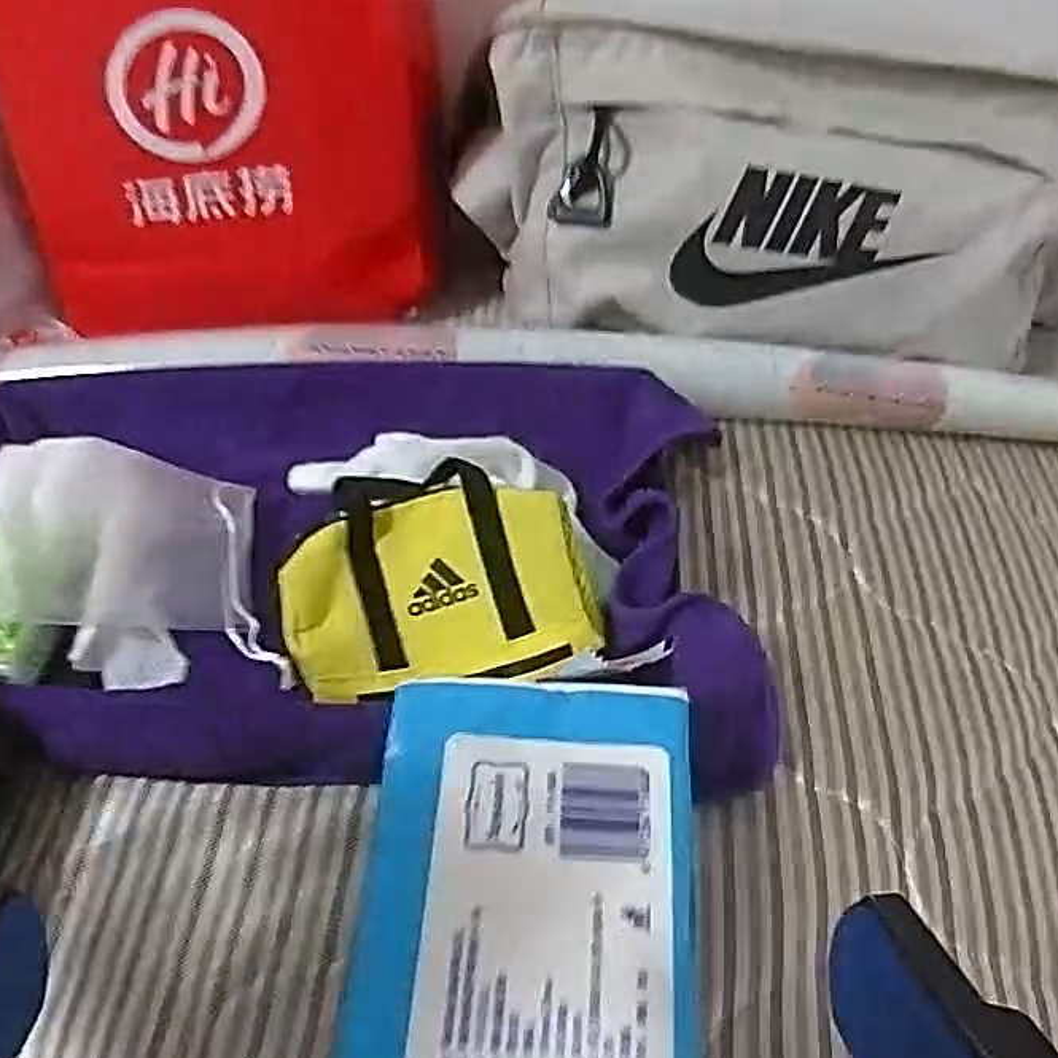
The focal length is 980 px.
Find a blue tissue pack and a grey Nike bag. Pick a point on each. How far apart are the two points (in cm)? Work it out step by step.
Blue tissue pack: at (525, 958), depth: about 23.4 cm
Grey Nike bag: at (788, 194), depth: about 42.0 cm
Gap across the image: about 32.5 cm
Depth gap = 42.0 - 23.4 = 18.6 cm
Straight-line distance = sqrt(gap across the image^2 + depth gap^2) = sqrt(32.5^2 + 18.6^2) = 37.4 cm
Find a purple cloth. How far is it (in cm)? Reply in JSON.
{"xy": [167, 719], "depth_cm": 32.3}
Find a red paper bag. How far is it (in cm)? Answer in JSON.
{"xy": [215, 99], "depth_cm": 43.9}
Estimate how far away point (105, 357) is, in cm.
47.6
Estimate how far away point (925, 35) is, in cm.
47.3
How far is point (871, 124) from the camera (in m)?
0.407
